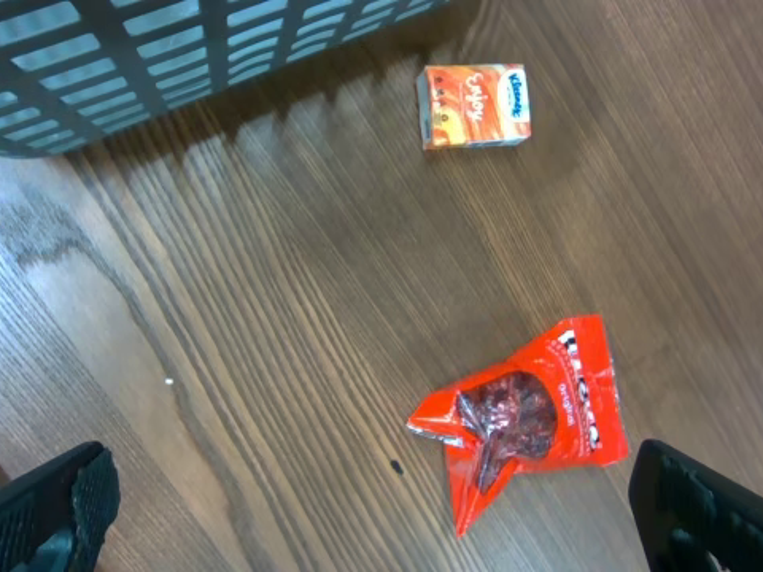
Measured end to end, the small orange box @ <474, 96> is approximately 0.077 meters.
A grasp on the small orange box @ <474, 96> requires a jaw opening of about 0.052 meters.
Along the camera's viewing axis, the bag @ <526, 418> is 0.340 meters out.
